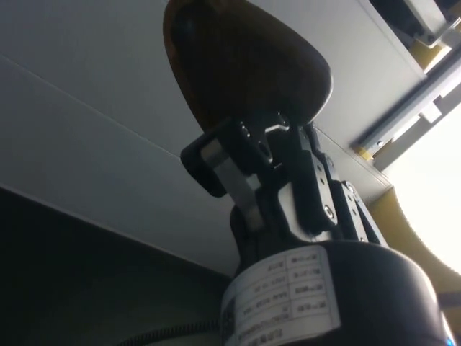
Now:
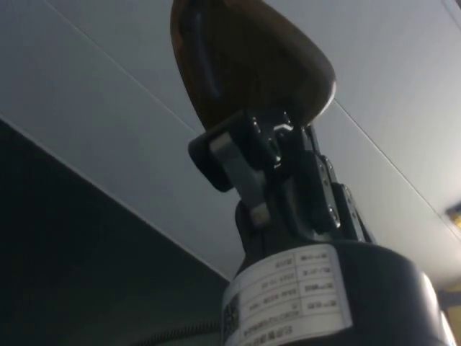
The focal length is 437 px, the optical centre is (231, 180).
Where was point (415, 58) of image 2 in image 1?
[301, 13]
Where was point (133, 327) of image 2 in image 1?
[86, 325]
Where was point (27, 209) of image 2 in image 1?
out of view
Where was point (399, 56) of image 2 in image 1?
[287, 14]
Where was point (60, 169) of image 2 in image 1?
out of view
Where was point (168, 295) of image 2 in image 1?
[114, 285]
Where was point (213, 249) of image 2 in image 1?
[148, 230]
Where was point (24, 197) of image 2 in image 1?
out of view
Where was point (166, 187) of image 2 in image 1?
[88, 181]
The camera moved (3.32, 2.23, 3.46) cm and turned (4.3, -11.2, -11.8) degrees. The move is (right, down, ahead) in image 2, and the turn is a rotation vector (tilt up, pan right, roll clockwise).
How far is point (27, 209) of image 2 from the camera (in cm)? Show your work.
In image 1: out of view, so can't triangulate
Depth ≈ 128.3 cm
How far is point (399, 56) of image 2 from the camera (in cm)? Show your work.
In image 1: (287, 14)
Lens distortion: small
With the camera's turn undone = (287, 14) rotated by (-4.3, 11.2, 11.8) degrees = (405, 67)
Parallax in y = 67 - 56 = 11 px
Pixels from centre = 67 - 180 = -113 px
Depth = (focal length × move down - pixels from centre × move ahead) / parallax = (437 × 2.23 - (-113) × 3.46) / 11 = (974.51 - (-390.98)) / 11 = 1365.49 / 11 = 124.1 cm
